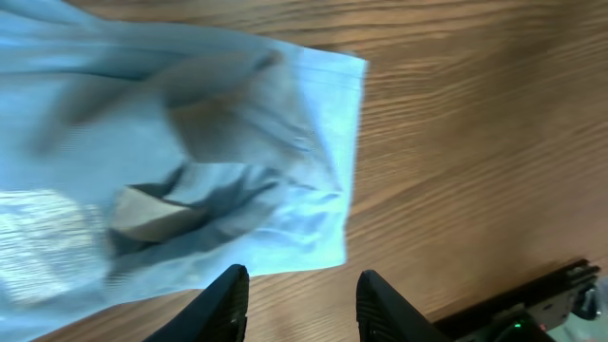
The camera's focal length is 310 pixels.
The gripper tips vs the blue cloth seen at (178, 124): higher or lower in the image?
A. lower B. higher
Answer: A.
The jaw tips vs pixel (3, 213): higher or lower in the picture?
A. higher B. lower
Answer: B.
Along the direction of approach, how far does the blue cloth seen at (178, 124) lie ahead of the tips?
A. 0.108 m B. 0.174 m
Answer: A.
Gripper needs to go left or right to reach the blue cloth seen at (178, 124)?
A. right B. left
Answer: B.
